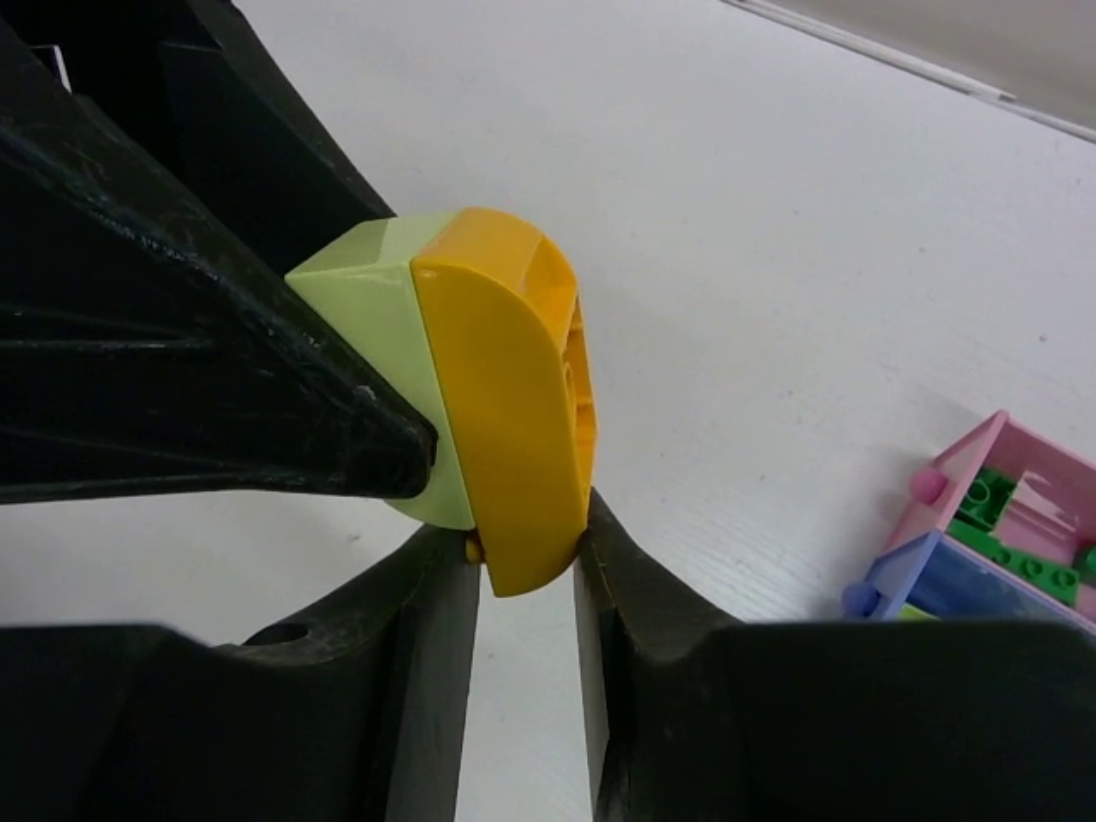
- How long is the orange brick at <512, 387> at its longest point?
- It comes to about 6.7 centimetres.
